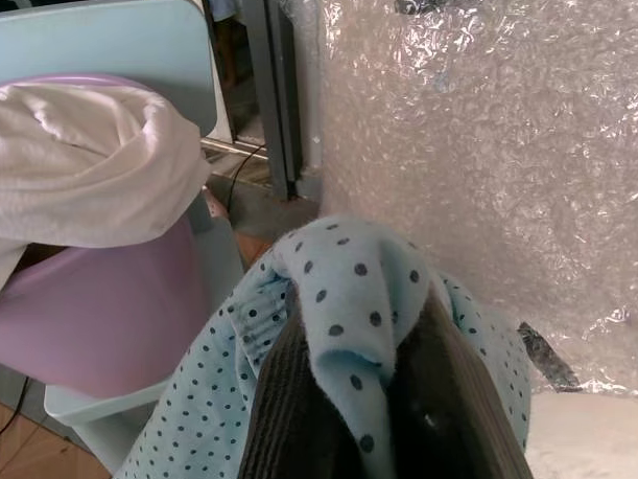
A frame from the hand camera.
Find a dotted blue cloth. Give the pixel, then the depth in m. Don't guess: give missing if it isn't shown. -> [344, 305], 0.060 meters
